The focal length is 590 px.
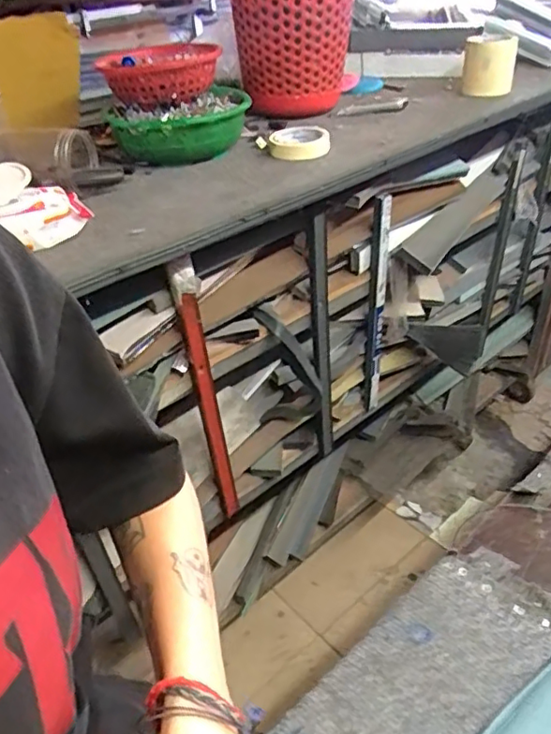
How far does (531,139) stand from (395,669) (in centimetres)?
127.2

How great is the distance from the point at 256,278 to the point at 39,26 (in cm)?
56.1

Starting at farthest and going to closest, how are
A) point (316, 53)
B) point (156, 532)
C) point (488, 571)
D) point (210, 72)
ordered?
point (316, 53), point (210, 72), point (488, 571), point (156, 532)

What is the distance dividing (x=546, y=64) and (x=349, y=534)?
121.2 cm

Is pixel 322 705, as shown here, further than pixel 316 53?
No

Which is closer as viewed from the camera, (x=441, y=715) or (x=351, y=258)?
(x=441, y=715)

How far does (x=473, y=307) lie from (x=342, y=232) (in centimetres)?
54.0

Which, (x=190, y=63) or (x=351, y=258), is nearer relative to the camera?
(x=190, y=63)

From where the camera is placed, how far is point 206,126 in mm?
860

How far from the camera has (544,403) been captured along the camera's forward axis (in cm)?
183.8

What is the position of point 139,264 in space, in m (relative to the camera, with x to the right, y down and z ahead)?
(-0.159, -0.120, 0.689)

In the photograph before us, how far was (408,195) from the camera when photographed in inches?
43.45

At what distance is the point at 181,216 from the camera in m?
0.742

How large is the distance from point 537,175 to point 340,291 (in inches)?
24.20

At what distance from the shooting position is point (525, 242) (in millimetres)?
1476

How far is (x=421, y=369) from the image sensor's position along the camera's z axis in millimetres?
1363

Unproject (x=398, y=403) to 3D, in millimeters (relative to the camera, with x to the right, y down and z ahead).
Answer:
(335, 101, 1602)

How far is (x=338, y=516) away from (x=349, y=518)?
0.116ft

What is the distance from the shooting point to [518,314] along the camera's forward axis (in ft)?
5.227

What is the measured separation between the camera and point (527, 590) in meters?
0.406

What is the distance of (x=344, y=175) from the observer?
84.1cm

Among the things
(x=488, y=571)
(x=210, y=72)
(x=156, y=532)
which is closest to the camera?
(x=156, y=532)

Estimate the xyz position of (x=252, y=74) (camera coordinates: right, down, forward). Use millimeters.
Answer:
(-42, -536, 1079)
